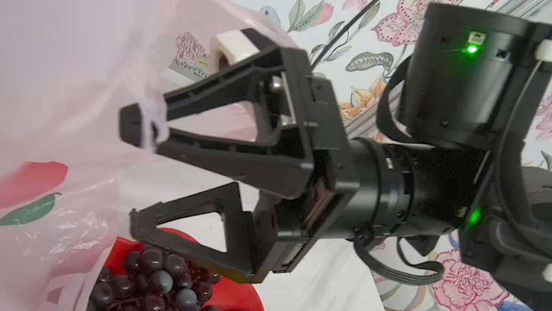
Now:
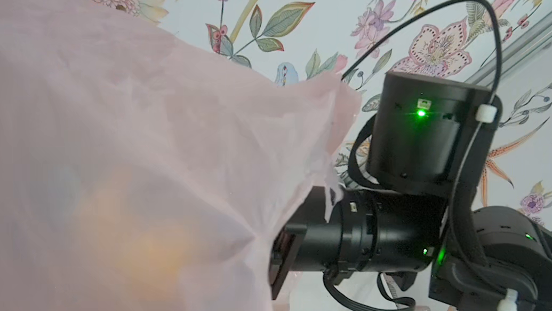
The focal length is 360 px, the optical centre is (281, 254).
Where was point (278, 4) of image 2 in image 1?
out of view
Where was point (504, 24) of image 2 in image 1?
out of view
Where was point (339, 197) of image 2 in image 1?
moved
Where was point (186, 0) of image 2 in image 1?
out of view
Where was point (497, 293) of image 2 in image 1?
moved
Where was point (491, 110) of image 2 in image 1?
moved
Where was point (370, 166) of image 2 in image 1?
moved
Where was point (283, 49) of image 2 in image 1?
out of view
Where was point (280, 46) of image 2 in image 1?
out of view
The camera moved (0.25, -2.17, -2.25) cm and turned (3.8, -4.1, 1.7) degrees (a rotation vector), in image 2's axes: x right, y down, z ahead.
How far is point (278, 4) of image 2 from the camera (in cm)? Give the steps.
Same point in image 1: out of view, so can't triangulate
Estimated depth ≈ 52.0 cm
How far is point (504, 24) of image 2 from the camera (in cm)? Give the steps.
Same point in image 1: out of view, so can't triangulate
Estimated depth ≈ 67.8 cm
